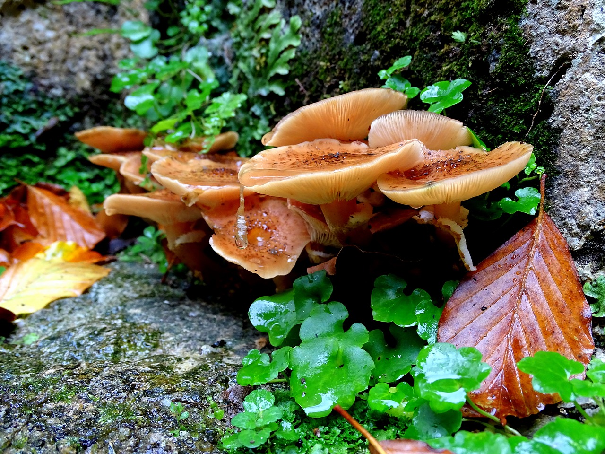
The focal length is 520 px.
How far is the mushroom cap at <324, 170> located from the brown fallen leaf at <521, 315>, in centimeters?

It comes to 8.5 centimeters.

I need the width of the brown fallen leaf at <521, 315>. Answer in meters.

Best guess: 0.050 meters.

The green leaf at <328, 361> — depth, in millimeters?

Depth: 181 millimeters.

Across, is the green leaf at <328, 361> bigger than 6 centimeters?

No

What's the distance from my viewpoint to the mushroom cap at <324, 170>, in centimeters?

Approximately 18.3 centimeters.

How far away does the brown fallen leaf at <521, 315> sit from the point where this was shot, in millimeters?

Somewhere near 181 millimeters.

